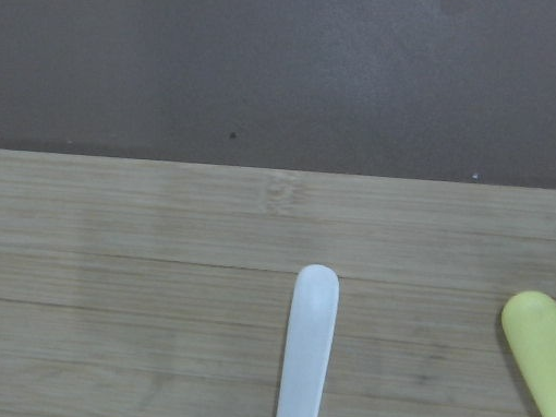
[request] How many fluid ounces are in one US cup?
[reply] 8 fluid ounces
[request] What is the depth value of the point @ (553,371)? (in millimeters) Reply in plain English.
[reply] About 186 mm from the camera.
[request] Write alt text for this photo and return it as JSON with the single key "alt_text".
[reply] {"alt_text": "A white and a yellow-green rounded object on a light wood-grain surface beside a dark grey area"}
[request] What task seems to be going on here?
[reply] Unclear; possibly handling utensils
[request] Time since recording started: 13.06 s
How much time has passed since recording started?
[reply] 13.06 s
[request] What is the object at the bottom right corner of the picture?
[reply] It is a smooth yellow-green object with a rounded end, possibly a utensil handle, partly cut off by the edge.
